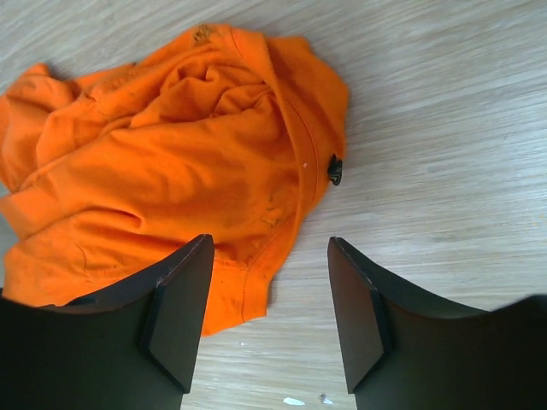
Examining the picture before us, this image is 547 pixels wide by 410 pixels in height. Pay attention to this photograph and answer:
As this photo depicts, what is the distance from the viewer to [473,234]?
6.96 inches

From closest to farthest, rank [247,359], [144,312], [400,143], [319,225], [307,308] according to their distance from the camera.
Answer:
[144,312] < [400,143] < [319,225] < [307,308] < [247,359]

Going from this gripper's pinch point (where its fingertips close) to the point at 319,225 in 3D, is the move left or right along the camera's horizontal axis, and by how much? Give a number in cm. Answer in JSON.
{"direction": "right", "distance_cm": 3.1}

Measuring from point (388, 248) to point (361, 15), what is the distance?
12.7 centimetres

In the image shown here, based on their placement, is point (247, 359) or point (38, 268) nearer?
point (38, 268)

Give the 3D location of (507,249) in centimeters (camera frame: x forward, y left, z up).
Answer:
(17.2, -12.1, -2.4)

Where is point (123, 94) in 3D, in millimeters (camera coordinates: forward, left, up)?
(194, 88, 64)

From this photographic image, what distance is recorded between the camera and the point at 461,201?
0.571ft

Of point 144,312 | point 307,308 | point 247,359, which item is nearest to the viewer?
point 144,312

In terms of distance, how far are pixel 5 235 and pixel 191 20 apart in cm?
31.9

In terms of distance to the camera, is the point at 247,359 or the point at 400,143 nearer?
the point at 400,143

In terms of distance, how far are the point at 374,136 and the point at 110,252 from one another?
17.5 centimetres

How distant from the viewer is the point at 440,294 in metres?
0.193

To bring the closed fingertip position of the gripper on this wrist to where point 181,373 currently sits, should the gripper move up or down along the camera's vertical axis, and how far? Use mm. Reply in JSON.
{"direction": "down", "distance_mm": 33}

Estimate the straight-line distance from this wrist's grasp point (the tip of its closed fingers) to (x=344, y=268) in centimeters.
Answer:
4.6

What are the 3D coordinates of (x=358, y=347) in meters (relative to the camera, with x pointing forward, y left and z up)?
(0.093, -0.023, -0.040)

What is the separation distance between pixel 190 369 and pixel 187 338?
12 mm

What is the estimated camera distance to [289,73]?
174mm

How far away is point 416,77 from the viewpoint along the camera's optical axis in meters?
0.165

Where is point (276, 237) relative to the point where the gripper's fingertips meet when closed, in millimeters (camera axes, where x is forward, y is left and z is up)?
(65, -4, -3)

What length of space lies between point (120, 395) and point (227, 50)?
0.161 metres

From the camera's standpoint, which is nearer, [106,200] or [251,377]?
[106,200]

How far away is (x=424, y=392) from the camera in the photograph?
60mm

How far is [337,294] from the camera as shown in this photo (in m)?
0.124

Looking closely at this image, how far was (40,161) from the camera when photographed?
0.235m

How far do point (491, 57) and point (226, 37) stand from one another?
0.127 metres

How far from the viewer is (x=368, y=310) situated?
83 millimetres
